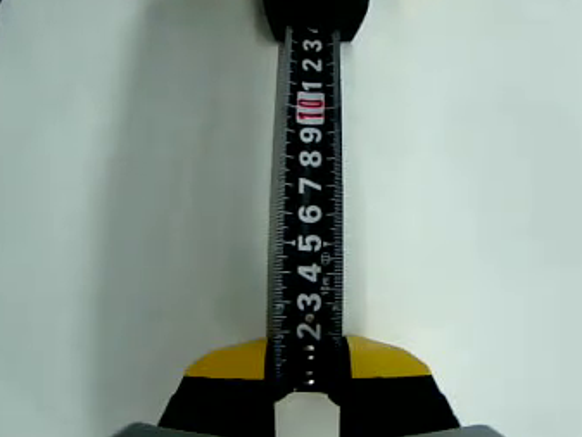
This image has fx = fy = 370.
[request] the camera and the blade located at column 308, row 199 less than 80 millimeters apart?
A. Yes
B. No
[reply] B.
[request] What's the depth to point column 178, row 334?
A. 138 millimeters
B. 240 millimeters
[reply] A.
[request] How far off is point column 579, row 9 from whoever took this picture?
A. 33 millimeters
B. 141 millimeters
C. 68 millimeters
[reply] B.
[request] What's the range from the camera to point column 149, row 365?
A. 137 millimeters
B. 207 millimeters
[reply] A.
[request] Report the depth value at point column 575, row 154.
A. 131 millimeters
B. 64 millimeters
C. 545 millimeters
D. 267 millimeters
[reply] A.
[request] In three-dimensional space, how far apart are the blade located at column 308, row 199 and point column 370, row 59?
A. 74 millimeters
B. 654 millimeters
C. 153 millimeters
D. 317 millimeters
[reply] A.
